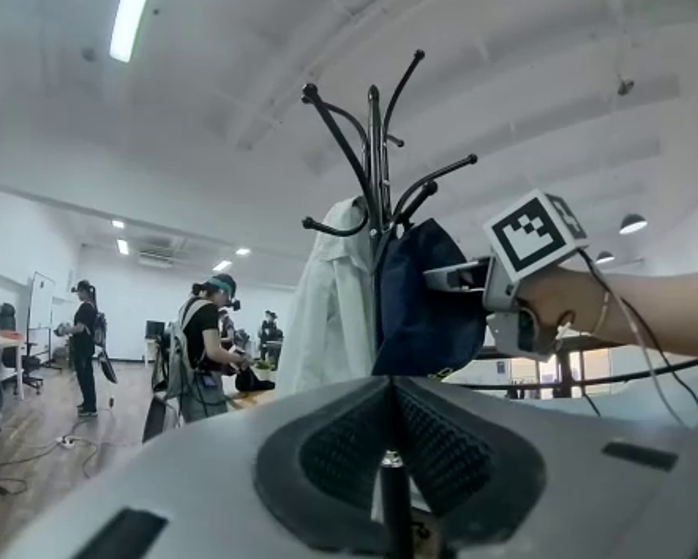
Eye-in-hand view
Prompt: So how far away from us is the spot at pixel (384, 103) in this picture?
Response: 7.6 ft

Prompt: Where along the depth axis is the spot at pixel (359, 341), counting from the camera?
Response: 1.5 ft

Prompt: Camera distance of the spot at pixel (577, 95)?
Response: 5.2 ft

Prompt: Which is nearer in depth, the spot at pixel (507, 330) or the spot at pixel (515, 62)?
Response: the spot at pixel (507, 330)

